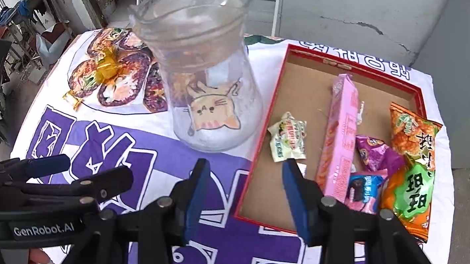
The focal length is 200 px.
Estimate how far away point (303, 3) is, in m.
0.861
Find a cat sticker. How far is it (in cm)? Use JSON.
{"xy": [211, 110], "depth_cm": 20.3}
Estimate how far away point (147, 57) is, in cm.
38.6
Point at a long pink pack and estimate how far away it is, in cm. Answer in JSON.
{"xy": [340, 135], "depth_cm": 24.3}
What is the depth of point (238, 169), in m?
0.266
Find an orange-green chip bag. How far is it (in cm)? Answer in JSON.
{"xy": [411, 165], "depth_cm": 19.7}
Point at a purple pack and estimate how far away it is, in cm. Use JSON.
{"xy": [374, 153], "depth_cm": 23.9}
